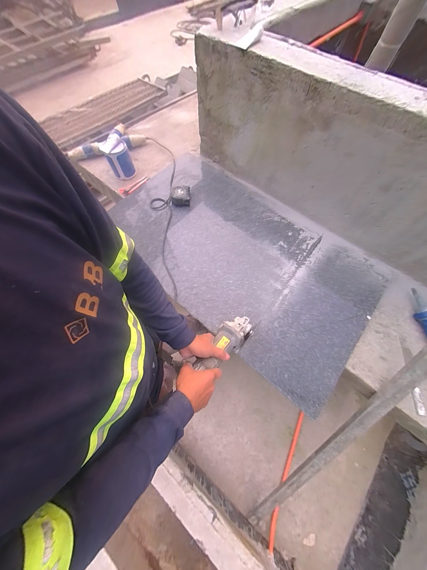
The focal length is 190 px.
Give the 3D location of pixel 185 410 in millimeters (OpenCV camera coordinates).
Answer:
(-55, 245, 364)

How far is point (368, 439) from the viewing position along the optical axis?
113.4 centimetres

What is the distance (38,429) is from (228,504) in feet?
4.282

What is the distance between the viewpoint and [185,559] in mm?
934

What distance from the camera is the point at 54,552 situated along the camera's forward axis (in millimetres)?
191

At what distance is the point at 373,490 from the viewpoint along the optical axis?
1015mm

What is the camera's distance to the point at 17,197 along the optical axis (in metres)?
0.162

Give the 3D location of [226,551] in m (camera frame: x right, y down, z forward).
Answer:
(0.053, 1.105, 0.777)

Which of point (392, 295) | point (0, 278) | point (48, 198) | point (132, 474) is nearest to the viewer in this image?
point (0, 278)

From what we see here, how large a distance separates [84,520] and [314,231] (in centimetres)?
93.4

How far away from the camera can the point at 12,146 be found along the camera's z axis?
0.157 meters

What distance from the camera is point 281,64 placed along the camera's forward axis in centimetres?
53.3

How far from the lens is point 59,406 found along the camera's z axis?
170 mm

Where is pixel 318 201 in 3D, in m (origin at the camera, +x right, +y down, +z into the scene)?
(0.411, -0.327, 0.731)

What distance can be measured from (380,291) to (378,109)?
53.9 centimetres

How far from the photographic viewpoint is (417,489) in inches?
33.97

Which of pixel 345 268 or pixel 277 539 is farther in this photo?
pixel 277 539

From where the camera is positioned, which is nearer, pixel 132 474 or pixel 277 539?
pixel 132 474

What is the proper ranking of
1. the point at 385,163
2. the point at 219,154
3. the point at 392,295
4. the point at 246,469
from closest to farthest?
the point at 385,163, the point at 392,295, the point at 219,154, the point at 246,469

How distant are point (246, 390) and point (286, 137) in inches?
51.17

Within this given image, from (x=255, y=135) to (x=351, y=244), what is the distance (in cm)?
56.5

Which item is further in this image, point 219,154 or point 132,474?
point 219,154

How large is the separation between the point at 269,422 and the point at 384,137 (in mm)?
1415
